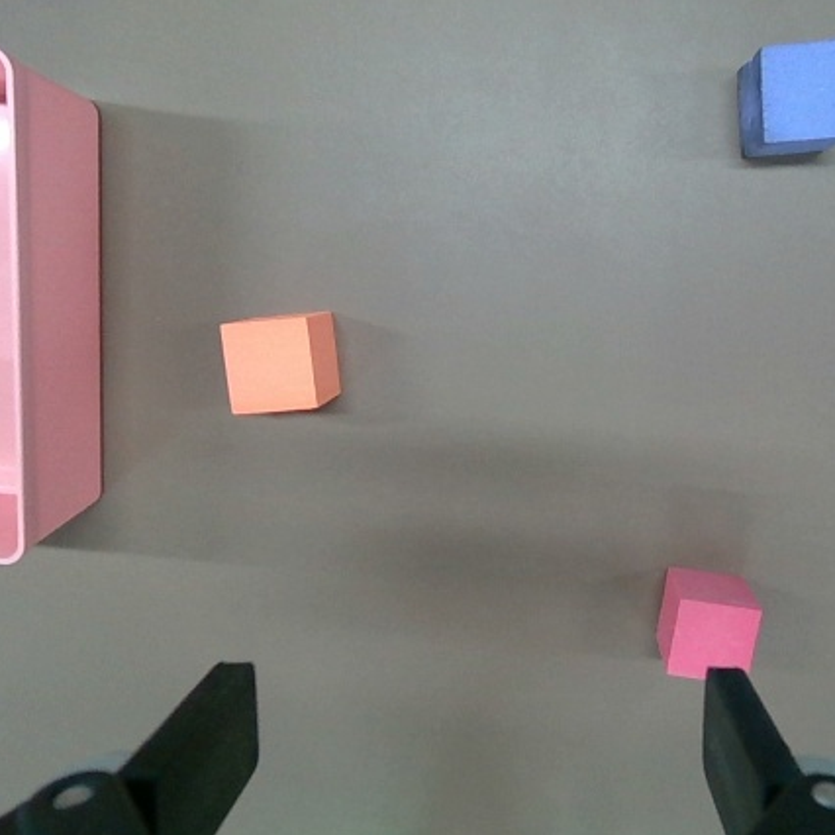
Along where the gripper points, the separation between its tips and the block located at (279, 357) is 34.5cm.
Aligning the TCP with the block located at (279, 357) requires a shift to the left.
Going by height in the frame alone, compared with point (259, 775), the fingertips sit higher.
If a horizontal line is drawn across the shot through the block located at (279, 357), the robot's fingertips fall below it.
